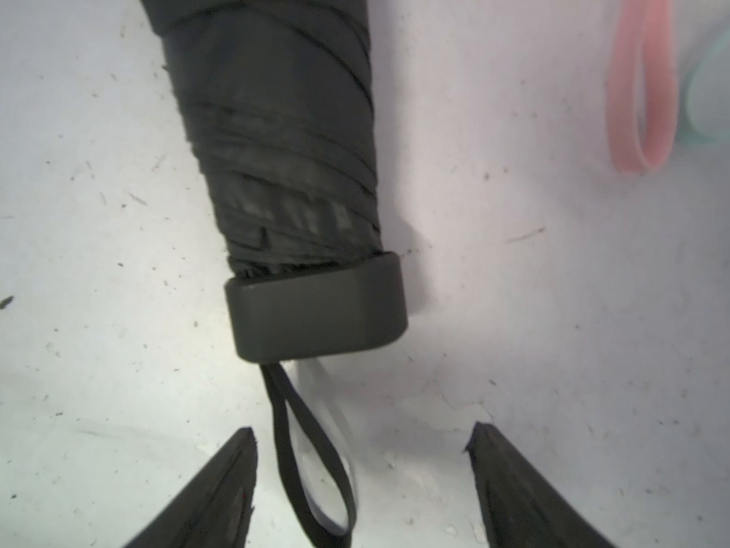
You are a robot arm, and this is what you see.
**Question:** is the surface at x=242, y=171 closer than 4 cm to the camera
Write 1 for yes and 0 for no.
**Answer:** 0

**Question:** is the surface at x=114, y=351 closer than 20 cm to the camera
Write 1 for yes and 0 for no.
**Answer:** 1

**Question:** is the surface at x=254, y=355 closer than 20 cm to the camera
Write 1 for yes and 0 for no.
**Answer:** 1

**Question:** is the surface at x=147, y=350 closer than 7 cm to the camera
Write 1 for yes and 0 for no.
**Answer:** 0

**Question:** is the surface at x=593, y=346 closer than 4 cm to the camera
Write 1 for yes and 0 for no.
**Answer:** 0

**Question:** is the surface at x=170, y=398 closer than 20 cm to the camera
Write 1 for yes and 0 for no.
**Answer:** 1

